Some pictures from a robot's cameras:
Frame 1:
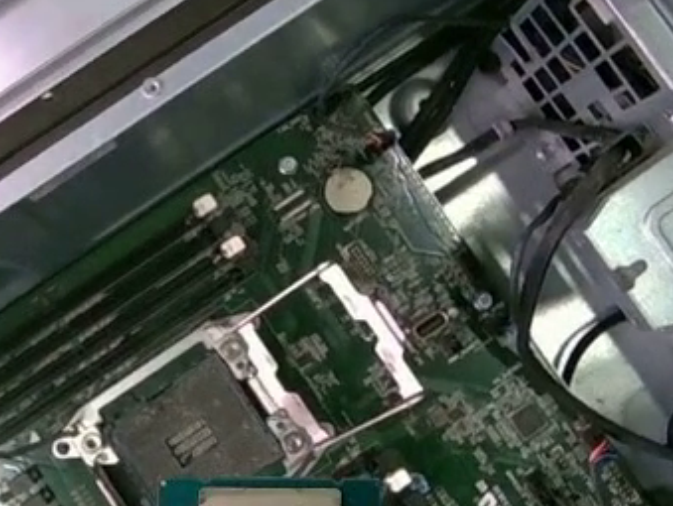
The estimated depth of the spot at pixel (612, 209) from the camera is 27.0 cm.
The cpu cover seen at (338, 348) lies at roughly 33.5 cm from the camera.
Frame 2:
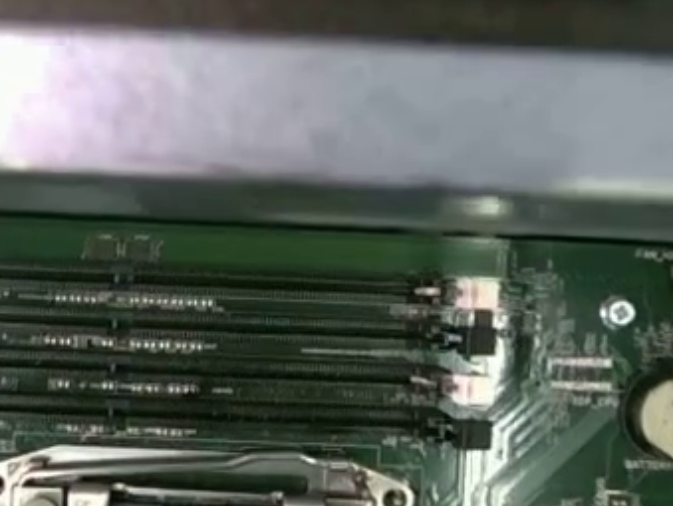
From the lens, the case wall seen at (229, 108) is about 3.6 cm away.
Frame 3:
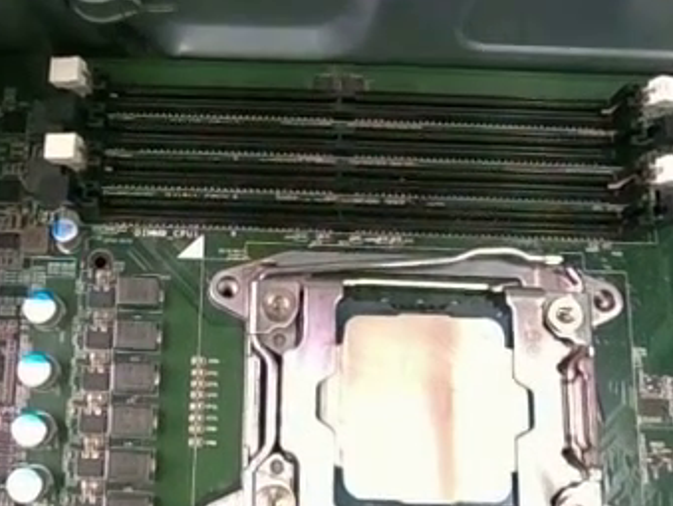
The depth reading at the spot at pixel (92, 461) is 17.7 cm.
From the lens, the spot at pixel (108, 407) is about 18.1 cm away.
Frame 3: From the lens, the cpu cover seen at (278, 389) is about 18.6 cm away.
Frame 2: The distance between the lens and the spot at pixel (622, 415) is 19.8 cm.
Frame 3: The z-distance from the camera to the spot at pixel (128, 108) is 19.9 cm.
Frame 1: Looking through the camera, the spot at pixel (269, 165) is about 34.0 cm away.
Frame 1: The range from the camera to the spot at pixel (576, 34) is 30.7 cm.
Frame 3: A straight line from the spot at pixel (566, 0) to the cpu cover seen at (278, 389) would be 11.3 cm long.
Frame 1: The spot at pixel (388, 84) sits 36.4 cm from the camera.
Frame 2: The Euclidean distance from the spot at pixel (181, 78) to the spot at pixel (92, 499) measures 15.7 cm.
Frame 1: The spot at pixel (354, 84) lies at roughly 36.2 cm from the camera.
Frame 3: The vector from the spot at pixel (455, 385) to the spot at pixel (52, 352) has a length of 9.6 cm.
